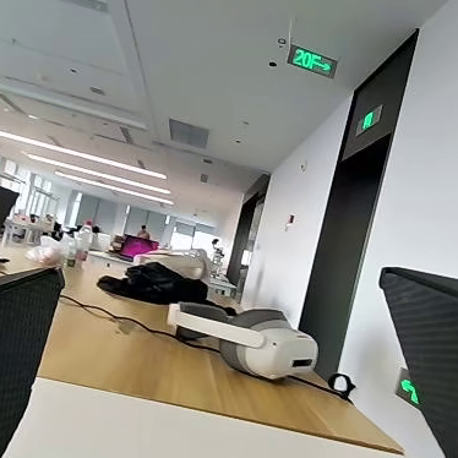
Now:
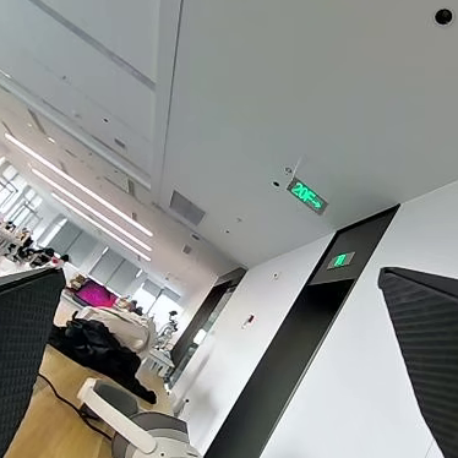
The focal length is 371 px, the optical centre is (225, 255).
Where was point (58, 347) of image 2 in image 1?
[127, 295]
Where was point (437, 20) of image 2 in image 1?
out of view
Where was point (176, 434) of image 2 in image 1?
[278, 323]
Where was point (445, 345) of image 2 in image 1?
on the gripper
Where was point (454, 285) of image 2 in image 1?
on the gripper
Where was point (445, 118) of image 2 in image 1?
out of view
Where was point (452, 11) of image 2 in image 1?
out of view
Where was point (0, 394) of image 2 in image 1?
on the gripper
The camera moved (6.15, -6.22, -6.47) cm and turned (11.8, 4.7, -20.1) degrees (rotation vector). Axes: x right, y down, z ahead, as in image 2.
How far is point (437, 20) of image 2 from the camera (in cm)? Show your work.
In image 1: out of view, so can't triangulate
Depth ≈ 146.1 cm
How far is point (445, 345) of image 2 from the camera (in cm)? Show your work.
In image 1: it moves with the camera, so can't triangulate
Depth ≈ 7.2 cm
